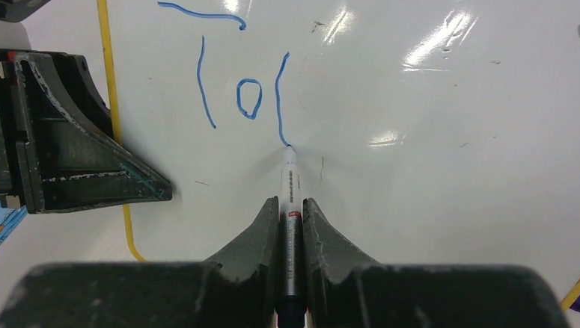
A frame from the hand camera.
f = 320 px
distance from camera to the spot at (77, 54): 0.239 meters
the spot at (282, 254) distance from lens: 0.107 meters
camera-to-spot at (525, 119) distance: 0.199 meters
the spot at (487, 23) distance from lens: 0.178 meters
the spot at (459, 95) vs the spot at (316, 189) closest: the spot at (459, 95)
